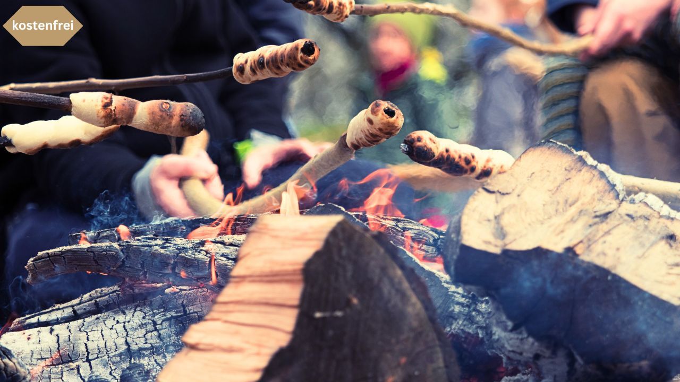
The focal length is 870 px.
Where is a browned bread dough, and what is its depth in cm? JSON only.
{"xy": [455, 156], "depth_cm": 97.5}
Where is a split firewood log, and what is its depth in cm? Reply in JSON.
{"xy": [316, 312], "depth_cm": 73.6}
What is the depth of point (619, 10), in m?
1.42
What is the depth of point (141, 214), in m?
1.28
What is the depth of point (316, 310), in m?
0.74
